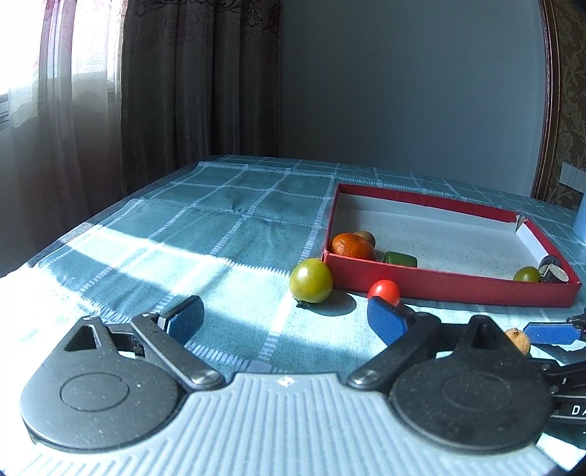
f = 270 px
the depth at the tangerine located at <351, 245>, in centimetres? 22.9 centimetres
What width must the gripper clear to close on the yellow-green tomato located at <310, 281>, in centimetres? 3.3 centimetres
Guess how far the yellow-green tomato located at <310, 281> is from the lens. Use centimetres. 20.3 centimetres
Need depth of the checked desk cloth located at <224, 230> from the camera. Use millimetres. 316 millimetres
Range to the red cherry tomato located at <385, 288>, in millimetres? 197 millimetres
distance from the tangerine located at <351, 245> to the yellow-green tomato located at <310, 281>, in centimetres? 5.2 centimetres
